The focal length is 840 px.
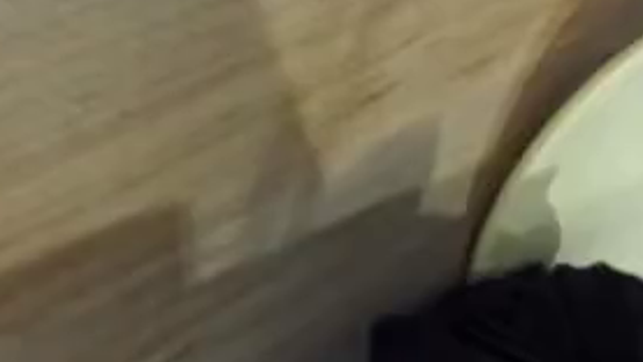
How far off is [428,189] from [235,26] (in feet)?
0.22

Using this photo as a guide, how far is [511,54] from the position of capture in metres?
0.17

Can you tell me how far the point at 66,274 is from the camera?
4.05 inches

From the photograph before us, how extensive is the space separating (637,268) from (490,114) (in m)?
0.07

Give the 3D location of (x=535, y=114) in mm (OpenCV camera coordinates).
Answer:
(46, -14, 182)

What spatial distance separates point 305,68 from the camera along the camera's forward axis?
4.78 inches

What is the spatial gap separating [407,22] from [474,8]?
20 mm

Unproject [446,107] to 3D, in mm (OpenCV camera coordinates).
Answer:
(23, -13, 157)

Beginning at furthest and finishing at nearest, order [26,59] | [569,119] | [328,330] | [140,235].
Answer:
[569,119]
[328,330]
[140,235]
[26,59]

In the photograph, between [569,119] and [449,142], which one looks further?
[569,119]

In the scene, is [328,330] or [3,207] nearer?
[3,207]

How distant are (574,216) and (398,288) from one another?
5.2 cm

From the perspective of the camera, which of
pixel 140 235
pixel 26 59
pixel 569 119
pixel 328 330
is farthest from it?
pixel 569 119

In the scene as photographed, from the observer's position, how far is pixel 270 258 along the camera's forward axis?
5.24 inches

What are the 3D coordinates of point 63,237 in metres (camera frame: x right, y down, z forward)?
(-0.030, 0.007, 0.100)

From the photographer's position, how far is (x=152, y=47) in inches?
3.90

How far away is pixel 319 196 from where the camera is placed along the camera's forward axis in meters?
0.14

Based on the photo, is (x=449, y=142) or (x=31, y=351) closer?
(x=31, y=351)

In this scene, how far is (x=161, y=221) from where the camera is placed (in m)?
0.11

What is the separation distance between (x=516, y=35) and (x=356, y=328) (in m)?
0.07

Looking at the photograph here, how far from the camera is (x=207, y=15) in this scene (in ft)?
0.34

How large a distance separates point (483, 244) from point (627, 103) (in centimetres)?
4.6

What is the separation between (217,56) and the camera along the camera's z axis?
0.11 meters
